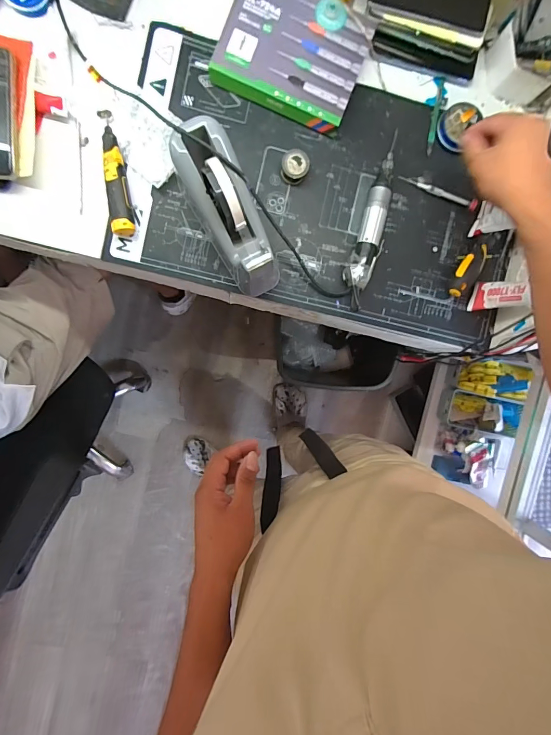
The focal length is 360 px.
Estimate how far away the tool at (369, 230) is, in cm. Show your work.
Edges: (397, 129), (346, 286)
Physical size parallel to the image plane ≈ 24.3 cm
Size in the image = √((397 − 346)² + (286 − 129)²) = 165 px
Depth = focal length × physical size ÷ size in the image = 360 × 24.3 ÷ 165 = 53.0 cm
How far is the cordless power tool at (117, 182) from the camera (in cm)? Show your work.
Edges: (108, 111), (125, 239)
Physical size parallel to the image plane ≈ 17.7 cm
Size in the image = √((125 − 108)² + (239 − 111)²) = 129 px
Depth = focal length × physical size ÷ size in the image = 360 × 17.7 ÷ 129 = 49.4 cm
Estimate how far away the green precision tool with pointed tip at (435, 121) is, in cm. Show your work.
Edges: (439, 77), (429, 155)
Physical size parallel to the image plane ≈ 11.8 cm
Size in the image = √((439 − 429)² + (155 − 77)²) = 79 px
Depth = focal length × physical size ÷ size in the image = 360 × 11.8 ÷ 79 = 53.8 cm
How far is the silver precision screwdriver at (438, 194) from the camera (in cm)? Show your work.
Edges: (398, 175), (476, 208)
Physical size parallel to the image plane ≈ 12.7 cm
Size in the image = √((476 − 398)² + (208 − 175)²) = 85 px
Depth = focal length × physical size ÷ size in the image = 360 × 12.7 ÷ 85 = 53.8 cm
